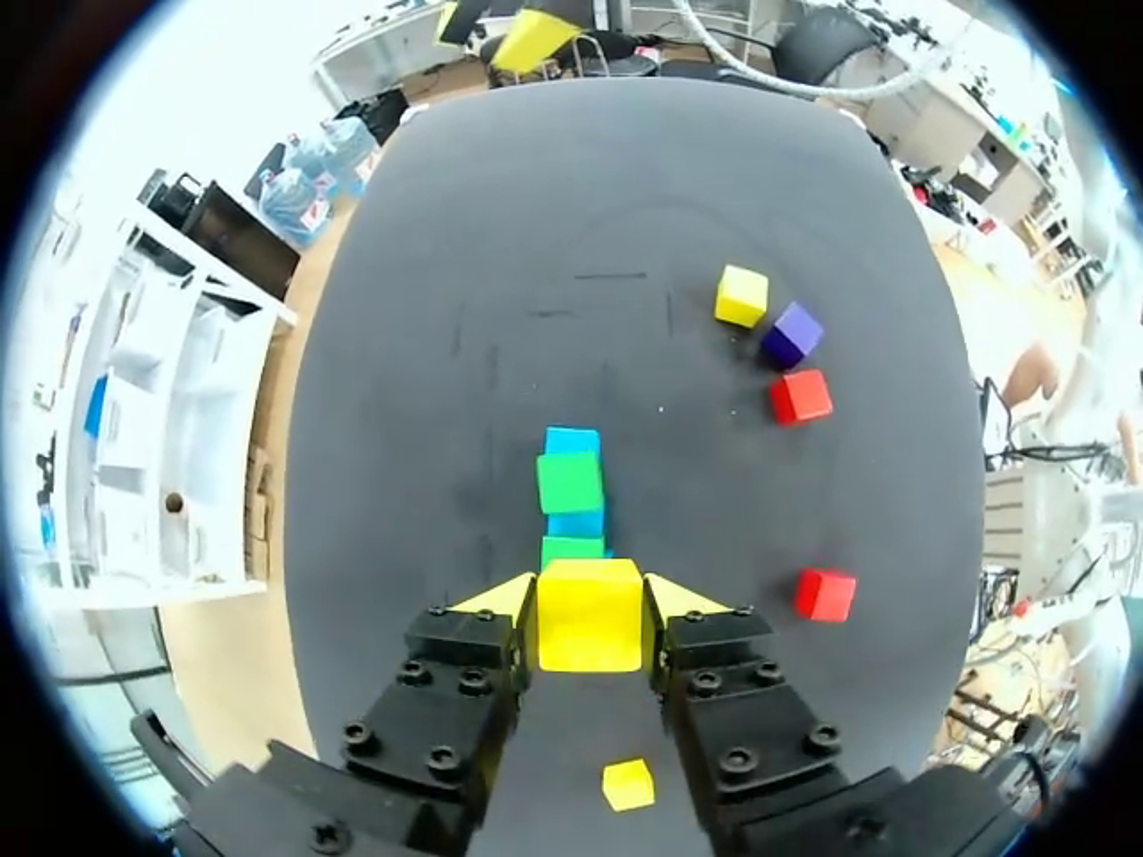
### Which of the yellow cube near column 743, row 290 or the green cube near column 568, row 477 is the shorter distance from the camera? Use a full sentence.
Between the yellow cube near column 743, row 290 and the green cube near column 568, row 477, the one that comes first in depth is the green cube.

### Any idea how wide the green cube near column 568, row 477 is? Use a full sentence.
The green cube near column 568, row 477 has a width of 3.2 cm.

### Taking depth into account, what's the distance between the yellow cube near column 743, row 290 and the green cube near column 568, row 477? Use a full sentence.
Measured in 3D, the distance from the yellow cube near column 743, row 290 to the green cube near column 568, row 477 is 17.3 cm.

